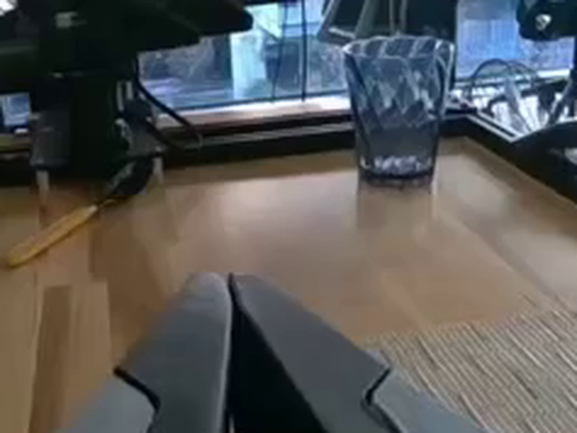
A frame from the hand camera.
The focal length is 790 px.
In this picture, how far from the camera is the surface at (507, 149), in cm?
Around 74.1 centimetres.
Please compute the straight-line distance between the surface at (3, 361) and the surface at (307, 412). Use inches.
Estimated: 16.5 inches.
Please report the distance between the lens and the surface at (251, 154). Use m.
Close to 0.772 metres.
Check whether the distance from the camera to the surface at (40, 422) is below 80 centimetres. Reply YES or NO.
YES.
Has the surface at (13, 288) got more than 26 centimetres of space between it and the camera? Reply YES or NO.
YES.
